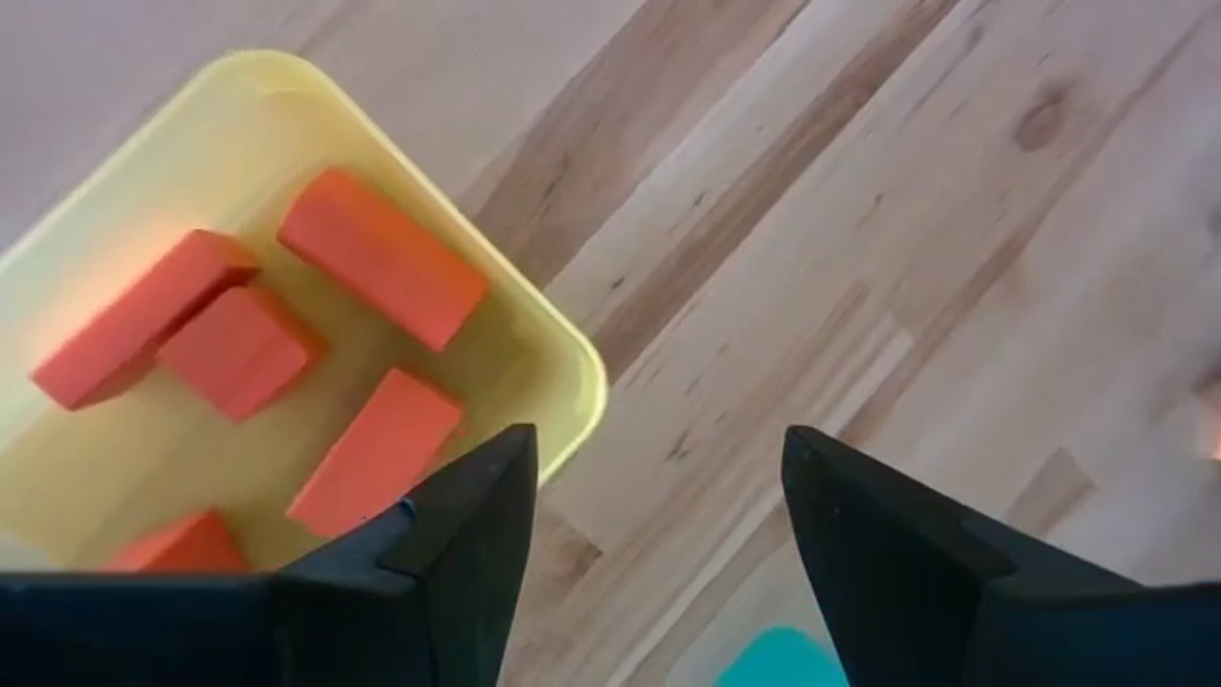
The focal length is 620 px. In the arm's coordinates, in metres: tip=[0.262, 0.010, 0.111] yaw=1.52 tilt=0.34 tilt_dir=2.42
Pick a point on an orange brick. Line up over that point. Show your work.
Orange brick: pixel (243, 350)
Spot straight below the gripper: (569, 373)
Offset right in the picture ≈ -0.099 m
Offset up in the picture ≈ 0.013 m
Picture right, in the arm's axes = (cos(yaw), sin(yaw)) = (cos(1.52), sin(1.52)) = (0.051, 0.999)
Picture up, in the arm's axes = (-sin(yaw), cos(yaw)) = (-0.999, 0.051)
Move = offset right × picture right + offset up × picture up = -0.099 × (0.051, 0.999) + 0.013 × (-0.999, 0.051) = (-0.018, -0.098) m
Goal = tip + move = (0.262, 0.010) + (-0.018, -0.098) = (0.244, -0.088) m
Length of the move = √((-0.018)² + (-0.098)²) = 0.100 m
Lined up to begin with (within 0.02 m)? 0.100 ≥ 0.02, so no
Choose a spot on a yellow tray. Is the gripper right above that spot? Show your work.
Yellow tray: pixel (117, 466)
Spot straight below the gripper: (569, 373)
Offset right in the picture ≈ -0.152 m
Offset up in the picture ≈ -0.028 m
Picture right, in the arm's axes = (cos(yaw), sin(yaw)) = (cos(1.52), sin(1.52)) = (0.051, 0.999)
Picture up, in the arm's axes = (-sin(yaw), cos(yaw)) = (-0.999, 0.051)
Move = offset right × picture right + offset up × picture up = -0.152 × (0.051, 0.999) + (-0.028) × (-0.999, 0.051) = (0.020, -0.153) m
Goal = tip + move = (0.262, 0.010) + (0.020, -0.153) = (0.282, -0.143) m
Length of the move = √(0.020² + (-0.153)²) = 0.154 m
Lined up (within 0.02 m)? 0.154 ≥ 0.02, so no
